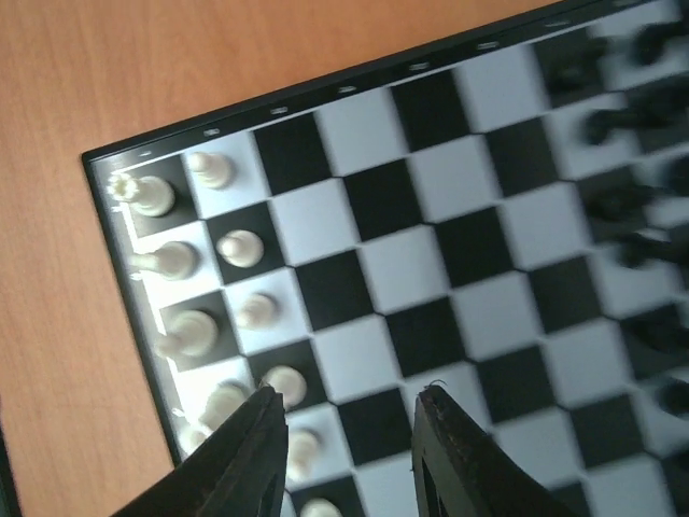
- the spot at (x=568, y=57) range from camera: 18 cm
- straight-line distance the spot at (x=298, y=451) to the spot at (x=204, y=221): 11 cm
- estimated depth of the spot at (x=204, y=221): 19 cm
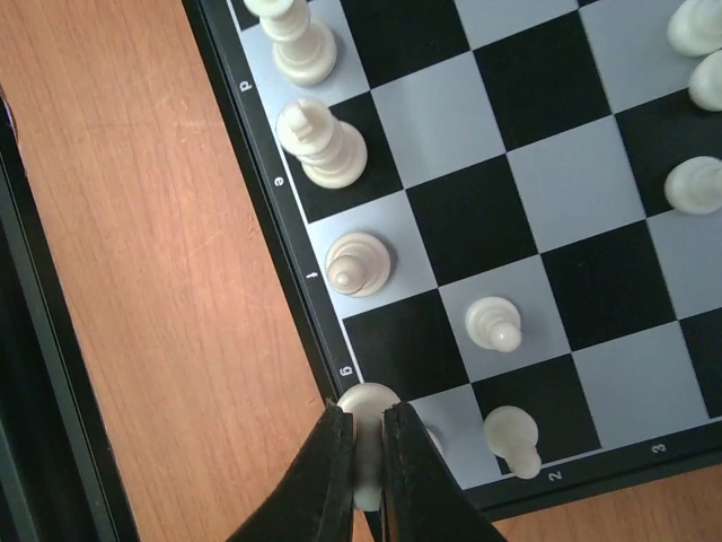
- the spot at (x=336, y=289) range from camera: 11 cm
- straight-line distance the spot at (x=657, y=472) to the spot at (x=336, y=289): 12 cm
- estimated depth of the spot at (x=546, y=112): 13 cm
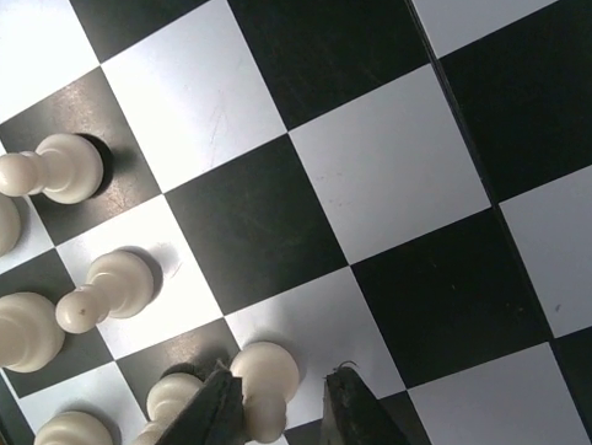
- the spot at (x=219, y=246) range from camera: 11 cm
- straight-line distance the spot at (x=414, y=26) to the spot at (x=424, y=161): 3 cm
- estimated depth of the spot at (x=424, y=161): 10 cm
